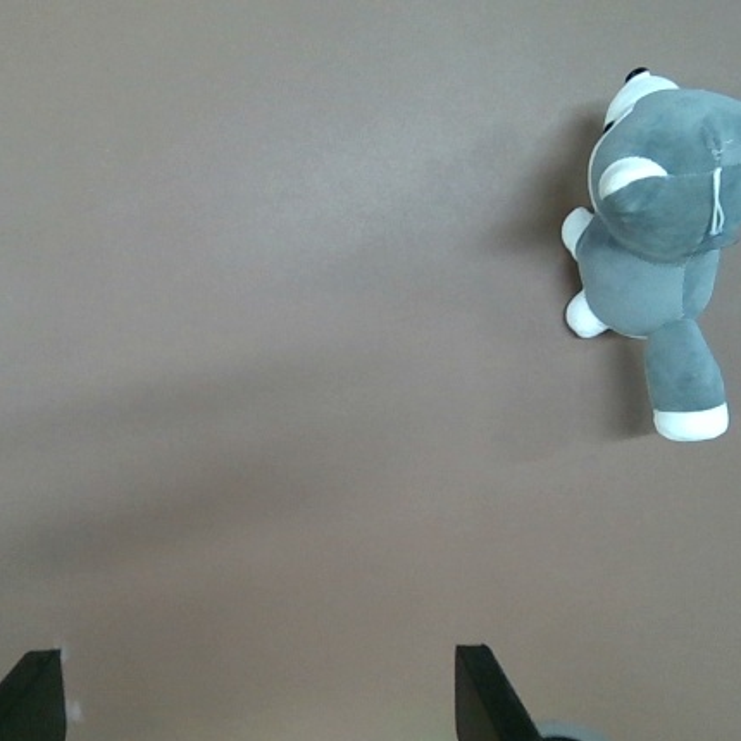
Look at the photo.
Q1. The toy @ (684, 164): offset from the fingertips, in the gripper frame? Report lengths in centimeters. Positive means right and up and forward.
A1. [25.8, 19.0, 28.2]

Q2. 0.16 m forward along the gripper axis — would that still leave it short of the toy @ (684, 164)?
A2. yes

